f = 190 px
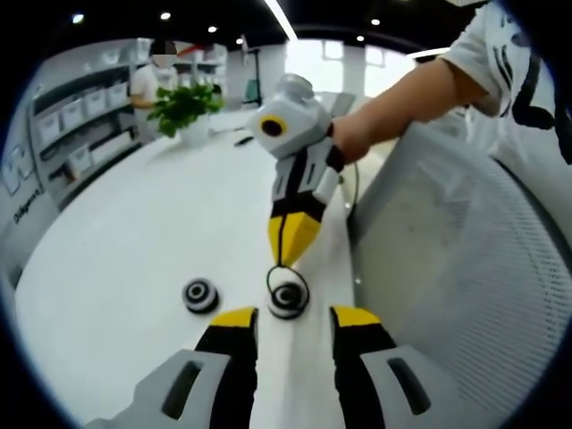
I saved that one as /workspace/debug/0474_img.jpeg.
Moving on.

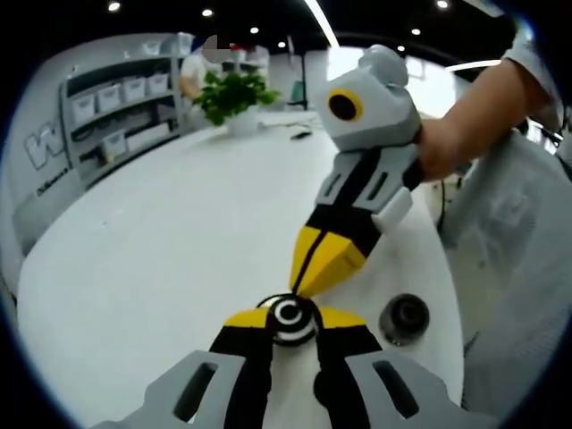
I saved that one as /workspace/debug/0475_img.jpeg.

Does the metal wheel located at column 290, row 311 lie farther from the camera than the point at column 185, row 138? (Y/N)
N.
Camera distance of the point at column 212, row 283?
Approximately 6.6 in.
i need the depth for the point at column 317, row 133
Approximately 27.4 in.
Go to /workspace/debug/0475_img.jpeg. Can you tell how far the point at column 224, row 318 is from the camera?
Approximately 5.4 in.
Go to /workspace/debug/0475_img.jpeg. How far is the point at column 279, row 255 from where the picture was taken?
Approximately 7.8 in.
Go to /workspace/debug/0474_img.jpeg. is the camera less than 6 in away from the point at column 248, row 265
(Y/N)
N.
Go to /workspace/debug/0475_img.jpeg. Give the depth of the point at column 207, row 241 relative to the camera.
Approximately 8.6 in.
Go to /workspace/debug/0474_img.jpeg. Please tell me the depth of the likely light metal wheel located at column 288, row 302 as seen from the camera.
Approximately 7.1 in.
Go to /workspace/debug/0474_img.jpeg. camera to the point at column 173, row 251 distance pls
Approximately 10.0 in.
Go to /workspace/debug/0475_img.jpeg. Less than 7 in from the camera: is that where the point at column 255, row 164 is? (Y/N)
N.
